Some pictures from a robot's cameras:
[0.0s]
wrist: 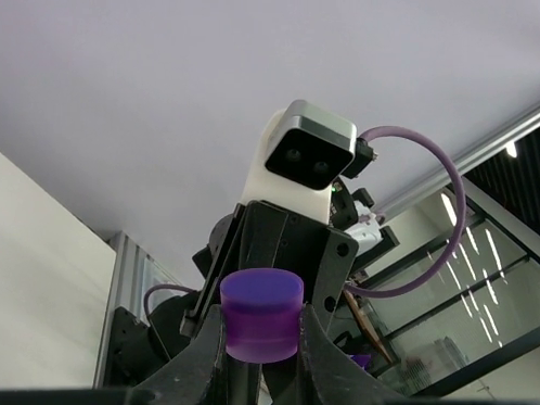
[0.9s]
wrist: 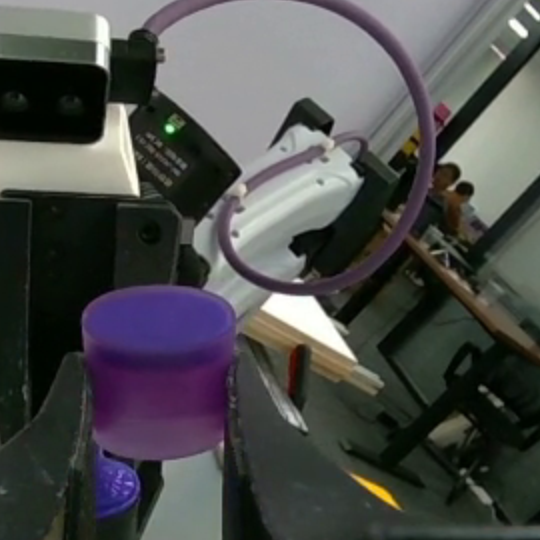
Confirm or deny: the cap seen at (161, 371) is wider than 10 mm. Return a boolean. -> True
